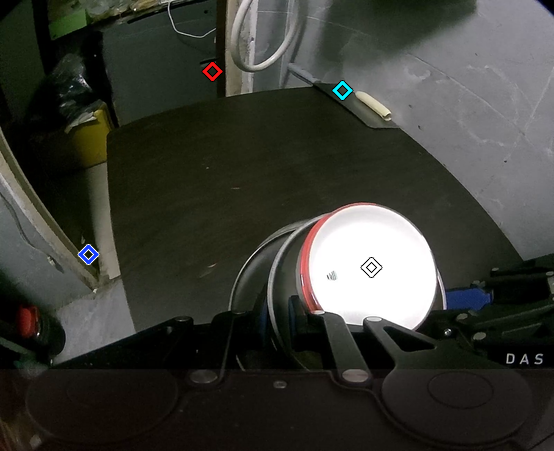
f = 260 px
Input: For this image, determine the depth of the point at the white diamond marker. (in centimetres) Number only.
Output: 15.7
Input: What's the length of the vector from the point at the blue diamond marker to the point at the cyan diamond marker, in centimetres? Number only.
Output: 106.0
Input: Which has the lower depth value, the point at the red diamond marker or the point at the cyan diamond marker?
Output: point at the cyan diamond marker
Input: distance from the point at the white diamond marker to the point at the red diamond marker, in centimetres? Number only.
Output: 101.3
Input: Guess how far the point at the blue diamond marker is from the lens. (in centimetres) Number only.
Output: 83.6
